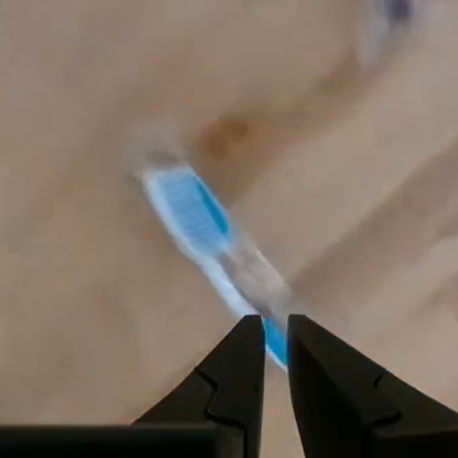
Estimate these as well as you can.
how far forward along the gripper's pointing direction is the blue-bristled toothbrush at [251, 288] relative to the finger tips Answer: 1.9 inches
